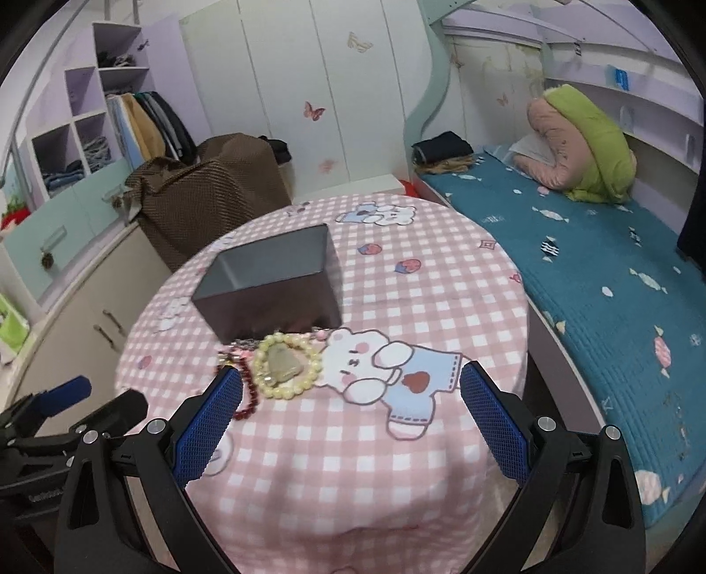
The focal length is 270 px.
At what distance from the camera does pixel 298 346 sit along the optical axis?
0.827 feet

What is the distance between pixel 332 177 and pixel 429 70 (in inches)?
36.80

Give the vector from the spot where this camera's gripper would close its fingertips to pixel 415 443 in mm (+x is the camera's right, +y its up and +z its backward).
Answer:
(45, -66, -34)

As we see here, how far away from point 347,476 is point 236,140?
49.40 inches

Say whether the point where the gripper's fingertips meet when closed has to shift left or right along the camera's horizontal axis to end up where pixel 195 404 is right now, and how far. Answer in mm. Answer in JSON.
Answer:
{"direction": "left", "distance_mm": 55}

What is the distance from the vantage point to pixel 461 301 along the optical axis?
25.4 cm

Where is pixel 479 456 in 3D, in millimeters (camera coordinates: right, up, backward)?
(87, -109, -144)

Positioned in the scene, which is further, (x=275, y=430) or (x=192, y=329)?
(x=192, y=329)

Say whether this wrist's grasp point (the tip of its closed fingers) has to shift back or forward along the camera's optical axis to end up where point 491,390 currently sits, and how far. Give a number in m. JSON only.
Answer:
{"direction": "back", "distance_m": 0.045}

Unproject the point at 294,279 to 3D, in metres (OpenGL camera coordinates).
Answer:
(-0.047, 0.012, -0.227)

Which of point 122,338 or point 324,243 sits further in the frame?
point 122,338

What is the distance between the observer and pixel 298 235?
28.9 centimetres

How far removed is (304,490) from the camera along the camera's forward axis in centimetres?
15.1

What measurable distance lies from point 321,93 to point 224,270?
1480 millimetres

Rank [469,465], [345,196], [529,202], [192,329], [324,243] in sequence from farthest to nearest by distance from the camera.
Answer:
[529,202]
[345,196]
[192,329]
[324,243]
[469,465]

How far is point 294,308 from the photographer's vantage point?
249 millimetres

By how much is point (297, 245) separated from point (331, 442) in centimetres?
18.7

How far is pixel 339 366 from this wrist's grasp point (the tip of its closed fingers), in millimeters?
105

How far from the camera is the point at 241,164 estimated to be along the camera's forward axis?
89.9 cm

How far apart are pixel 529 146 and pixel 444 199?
64.7 centimetres

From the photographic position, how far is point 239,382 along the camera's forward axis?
106 mm

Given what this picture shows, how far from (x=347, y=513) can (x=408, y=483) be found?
0.146 ft

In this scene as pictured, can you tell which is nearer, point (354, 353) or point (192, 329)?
point (354, 353)

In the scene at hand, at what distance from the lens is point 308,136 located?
1.412 meters

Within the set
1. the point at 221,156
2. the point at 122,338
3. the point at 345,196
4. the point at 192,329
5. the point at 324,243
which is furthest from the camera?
the point at 221,156

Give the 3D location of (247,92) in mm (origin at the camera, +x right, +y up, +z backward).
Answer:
(-587, 1157, -1178)

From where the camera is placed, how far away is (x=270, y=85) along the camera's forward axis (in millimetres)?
1175
